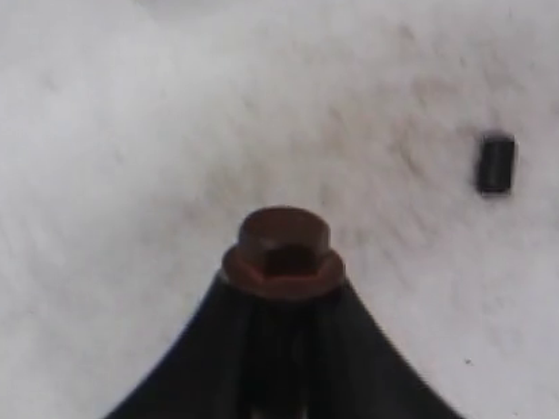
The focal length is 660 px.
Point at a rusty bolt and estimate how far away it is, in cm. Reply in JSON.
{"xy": [282, 258], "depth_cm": 9.9}
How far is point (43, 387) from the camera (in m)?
0.316
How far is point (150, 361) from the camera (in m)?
0.329
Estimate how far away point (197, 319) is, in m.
0.097
